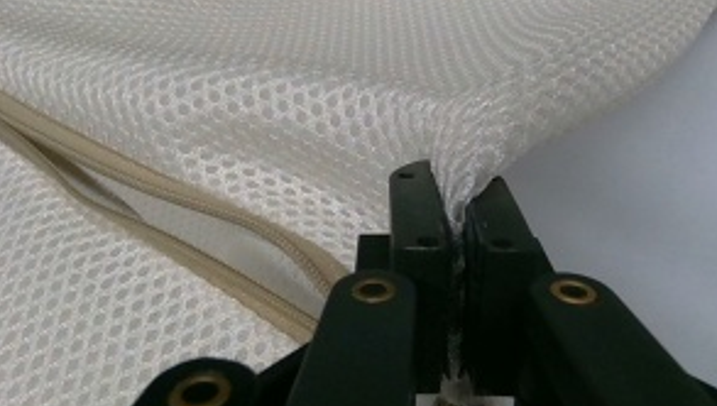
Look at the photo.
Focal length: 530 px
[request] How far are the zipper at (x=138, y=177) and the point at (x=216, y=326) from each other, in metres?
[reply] 0.054
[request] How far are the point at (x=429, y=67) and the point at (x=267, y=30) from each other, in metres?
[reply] 0.063
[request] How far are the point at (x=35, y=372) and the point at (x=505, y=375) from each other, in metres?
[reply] 0.112
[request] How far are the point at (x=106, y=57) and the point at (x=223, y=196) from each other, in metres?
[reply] 0.067
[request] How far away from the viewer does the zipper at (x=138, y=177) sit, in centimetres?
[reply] 15.3
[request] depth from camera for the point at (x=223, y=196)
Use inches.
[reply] 5.5
